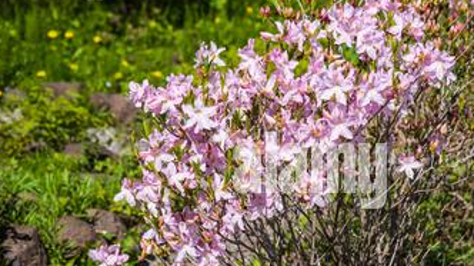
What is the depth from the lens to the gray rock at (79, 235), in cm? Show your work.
Edges: (56, 234), (97, 234)
Physical size across the line of sight ≈ 21.4 cm
Apparent size = 97 − 56 = 41 px
Focal length ≈ 780 px
Depth = focal length × physical size ÷ apparent size = 780 × 21.4 ÷ 41 = 407.1 cm
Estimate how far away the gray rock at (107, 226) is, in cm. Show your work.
Edges: (90, 221), (125, 222)
Physical size across the line of sight ≈ 19.2 cm
Apparent size = √((125 − 90)² + (222 − 221)²) = 35 px
Depth = focal length × physical size ÷ apparent size = 780 × 19.2 ÷ 35 = 427.9 cm
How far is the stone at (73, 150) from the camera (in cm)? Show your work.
Edges: (62, 150), (84, 150)
Physical size across the line of sight ≈ 13.9 cm
Apparent size = 84 − 62 = 22 px
Depth = focal length × physical size ÷ apparent size = 780 × 13.9 ÷ 22 = 492.8 cm
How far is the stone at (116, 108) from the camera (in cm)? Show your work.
Edges: (94, 93), (132, 121)
Physical size across the line of sight ≈ 33.5 cm
Apparent size = √((132 − 94)² + (121 − 93)²) = 47 px
Depth = focal length × physical size ÷ apparent size = 780 × 33.5 ÷ 47 = 556.0 cm
